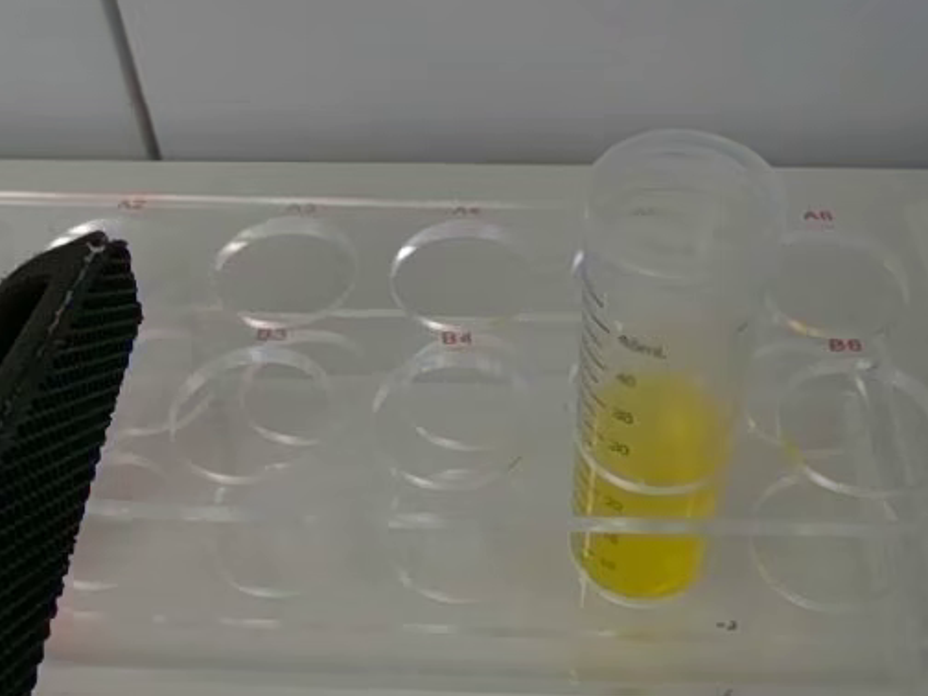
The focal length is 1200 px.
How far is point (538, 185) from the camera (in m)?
0.36
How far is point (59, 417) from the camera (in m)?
0.10
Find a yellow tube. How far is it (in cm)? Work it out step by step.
Position in the image: (652, 463)
Endpoints: (579, 353), (742, 380)
Apparent size = √((742 − 579)² + (380 − 353)²) = 165 px
Real size ≈ 2.6 cm
Distance from the camera = focal length × real size ÷ apparent size = 1200 × 2.6 ÷ 165 = 18.9 cm
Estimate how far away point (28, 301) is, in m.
0.11
